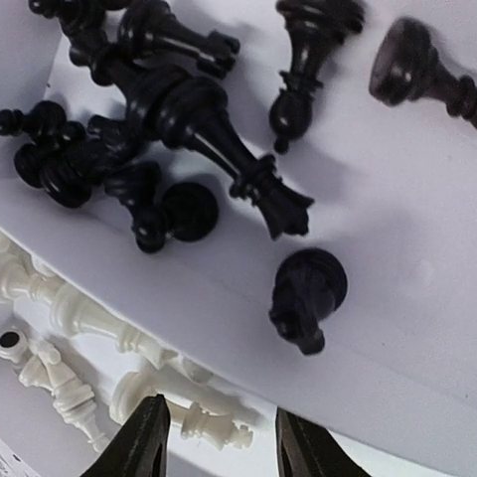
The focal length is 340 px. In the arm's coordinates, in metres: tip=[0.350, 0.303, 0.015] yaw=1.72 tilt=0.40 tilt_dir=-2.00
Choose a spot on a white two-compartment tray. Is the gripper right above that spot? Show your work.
White two-compartment tray: at (420, 377)
Spot straight below the gripper: (225, 402)
Gap right in the image ≈ 0.058 m
Gap up in the image ≈ 0.014 m
Image right, in the arm's axes = (cos(yaw), sin(yaw)) = (cos(1.72), sin(1.72)) = (-0.149, 0.989)
Image up, in the arm's axes = (-sin(yaw), cos(yaw)) = (-0.989, -0.149)
Move = gap right * image right + gap up * image up = 0.058 * (-0.149, 0.989) + 0.014 * (-0.989, -0.149) = (-0.022, 0.055) m
Goal = tip + move = (0.350, 0.303) + (-0.022, 0.055) = (0.328, 0.358) m
Length of the move = sqrt((-0.022)^2 + 0.055^2) = 0.059 m
Lined up (within 0.02 m)? 0.059 >= 0.02, so no
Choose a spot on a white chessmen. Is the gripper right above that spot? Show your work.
White chessmen: at (218, 429)
Spot straight below the gripper: (225, 402)
Gap right in the image ≈ 0.000 m
Gap up in the image ≈ -0.007 m
Image right, in the arm's axes = (cos(yaw), sin(yaw)) = (cos(1.72), sin(1.72)) = (-0.149, 0.989)
Image up, in the arm's axes = (-sin(yaw), cos(yaw)) = (-0.989, -0.149)
Move = gap right * image right + gap up * image up = 0.000 * (-0.149, 0.989) + (-0.007) * (-0.989, -0.149) = (0.007, 0.001) m
Goal = tip + move = (0.350, 0.303) + (0.007, 0.001) = (0.357, 0.304) m
Length of the move = sqrt(0.007^2 + 0.001^2) = 0.007 m
Lined up (within 0.02 m)? 0.007 < 0.02, so yes
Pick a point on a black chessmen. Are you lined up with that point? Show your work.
Black chessmen: at (407, 72)
Spot straight below the gripper: (225, 402)
Gap right in the image ≈ 0.043 m
Gap up in the image ≈ 0.090 m
Image right, in the arm's axes = (cos(yaw), sin(yaw)) = (cos(1.72), sin(1.72)) = (-0.149, 0.989)
Image up, in the arm's axes = (-sin(yaw), cos(yaw)) = (-0.989, -0.149)
Move = gap right * image right + gap up * image up = 0.043 * (-0.149, 0.989) + 0.090 * (-0.989, -0.149) = (-0.095, 0.029) m
Goal = tip + move = (0.350, 0.303) + (-0.095, 0.029) = (0.255, 0.332) m
Length of the move = sqrt((-0.095)^2 + 0.029^2) = 0.099 m
Lined up (within 0.02 m)? 0.099 >= 0.02, so no
